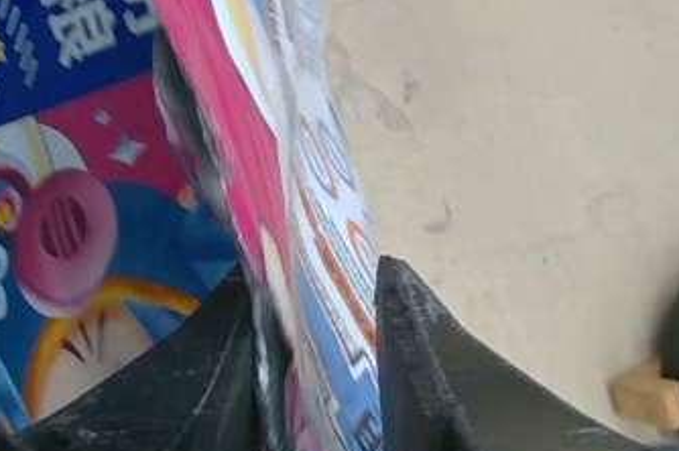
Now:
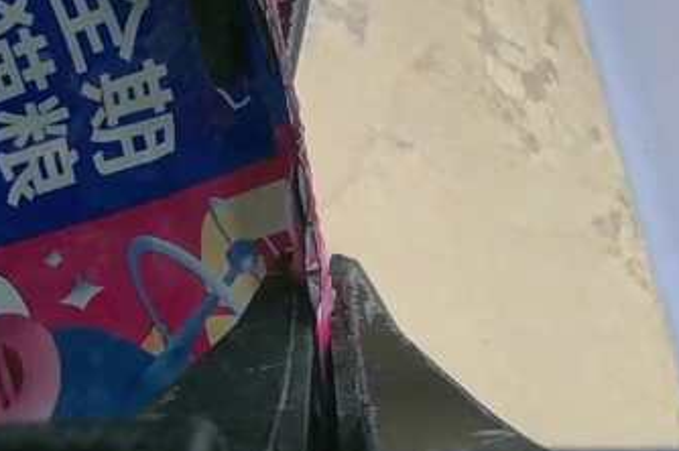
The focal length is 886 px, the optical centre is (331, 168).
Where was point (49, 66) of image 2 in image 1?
moved
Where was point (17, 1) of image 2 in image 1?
moved
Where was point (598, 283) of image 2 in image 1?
out of view
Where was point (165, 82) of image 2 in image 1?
moved
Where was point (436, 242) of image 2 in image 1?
out of view
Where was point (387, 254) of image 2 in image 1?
out of view
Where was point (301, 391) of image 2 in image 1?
on the gripper
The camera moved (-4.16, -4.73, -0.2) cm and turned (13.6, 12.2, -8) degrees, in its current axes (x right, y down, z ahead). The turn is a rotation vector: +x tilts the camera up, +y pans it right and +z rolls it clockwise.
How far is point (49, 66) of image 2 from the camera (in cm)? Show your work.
Match in image 1: it moved, so can't triangulate
Depth by eye ≈ 15.6 cm
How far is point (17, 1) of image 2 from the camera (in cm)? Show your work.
Match in image 1: it moved, so can't triangulate
Depth by eye ≈ 15.7 cm
